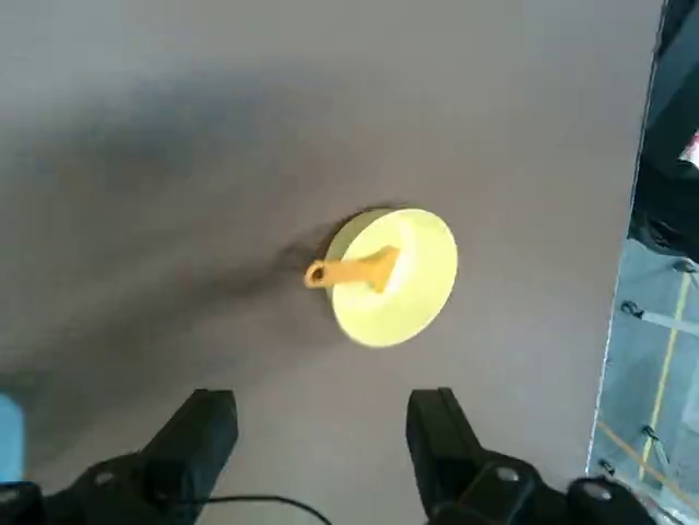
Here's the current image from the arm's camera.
**Question:** Compared with point (626, 431), is the orange-handled brush near (347, 271) farther from the camera?
A) Yes
B) No
**Answer:** B)

**Question:** What's the straight distance from the yellow bowl near (419, 302) over to the orange-handled brush near (347, 271)?
A) 2.7 inches
B) 3.9 inches
**Answer:** B)

**Question:** The yellow bowl near (419, 302) vs point (654, 436): is the first one nearer the camera?
A) No
B) Yes
**Answer:** B)

